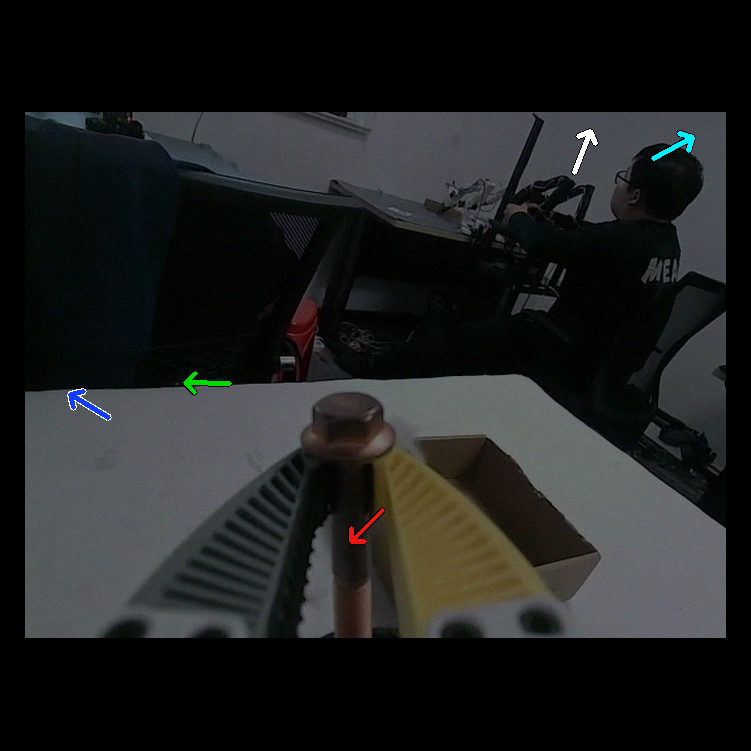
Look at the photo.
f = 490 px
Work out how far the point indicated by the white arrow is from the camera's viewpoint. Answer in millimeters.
2574
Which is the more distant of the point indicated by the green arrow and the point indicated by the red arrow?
point indicated by the green arrow
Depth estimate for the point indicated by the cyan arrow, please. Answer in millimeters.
2173
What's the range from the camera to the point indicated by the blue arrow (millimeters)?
448
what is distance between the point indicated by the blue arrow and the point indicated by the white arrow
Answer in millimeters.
2844
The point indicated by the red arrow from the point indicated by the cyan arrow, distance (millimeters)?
2711
